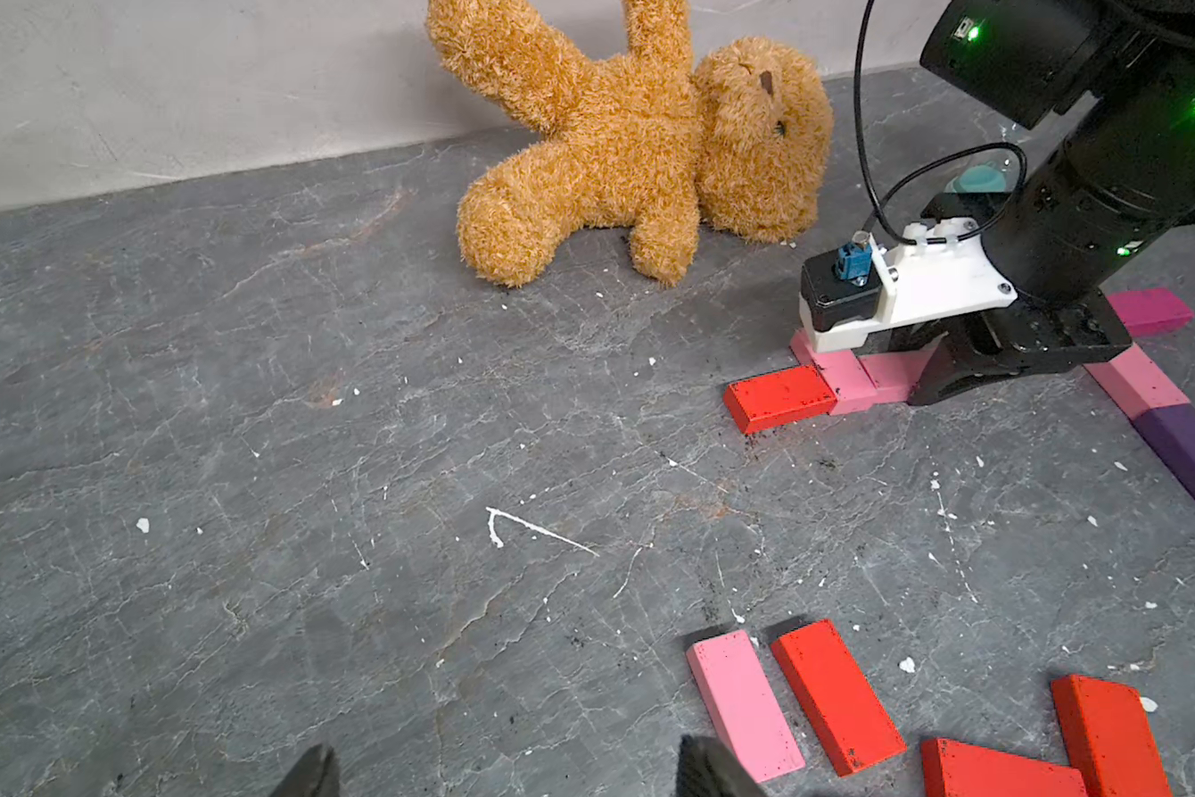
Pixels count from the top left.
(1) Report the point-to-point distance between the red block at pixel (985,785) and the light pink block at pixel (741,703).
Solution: 0.101 m
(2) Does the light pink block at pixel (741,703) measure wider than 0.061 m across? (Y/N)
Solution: N
